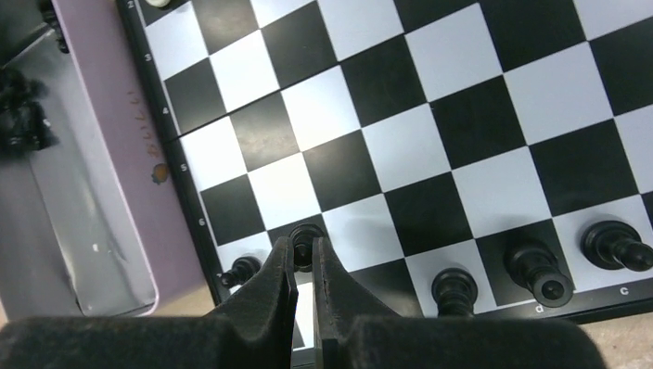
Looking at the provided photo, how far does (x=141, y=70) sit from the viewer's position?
0.735 feet

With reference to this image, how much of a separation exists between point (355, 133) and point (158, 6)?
0.128 meters

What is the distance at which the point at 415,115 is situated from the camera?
0.183 meters

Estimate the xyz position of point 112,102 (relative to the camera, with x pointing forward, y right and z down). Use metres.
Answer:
(0.205, -0.111, -0.042)

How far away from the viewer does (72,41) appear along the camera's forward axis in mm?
197

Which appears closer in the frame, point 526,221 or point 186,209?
point 526,221

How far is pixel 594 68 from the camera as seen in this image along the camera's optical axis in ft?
0.534

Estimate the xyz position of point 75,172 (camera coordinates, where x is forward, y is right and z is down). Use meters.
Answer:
(0.260, -0.167, -0.008)

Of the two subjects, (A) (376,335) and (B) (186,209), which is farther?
(B) (186,209)

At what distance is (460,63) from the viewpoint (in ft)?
0.579

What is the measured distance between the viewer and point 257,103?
0.204 metres

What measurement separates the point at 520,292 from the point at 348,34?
137 mm

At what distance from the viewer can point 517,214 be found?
0.172 metres

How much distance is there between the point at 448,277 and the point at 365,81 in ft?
0.312

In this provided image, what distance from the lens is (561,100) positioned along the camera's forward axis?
166 millimetres

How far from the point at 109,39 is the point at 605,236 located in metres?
0.254

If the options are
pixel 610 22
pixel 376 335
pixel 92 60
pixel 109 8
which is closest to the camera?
pixel 376 335

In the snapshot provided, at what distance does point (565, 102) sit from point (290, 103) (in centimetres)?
11.8

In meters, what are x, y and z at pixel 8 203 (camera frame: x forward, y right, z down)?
(0.247, -0.205, 0.012)

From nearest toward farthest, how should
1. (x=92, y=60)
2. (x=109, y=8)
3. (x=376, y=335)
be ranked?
(x=376, y=335), (x=92, y=60), (x=109, y=8)

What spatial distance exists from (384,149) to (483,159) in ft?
0.140

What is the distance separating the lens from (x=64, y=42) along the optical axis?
0.243 meters

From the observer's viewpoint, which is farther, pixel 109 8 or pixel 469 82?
pixel 109 8
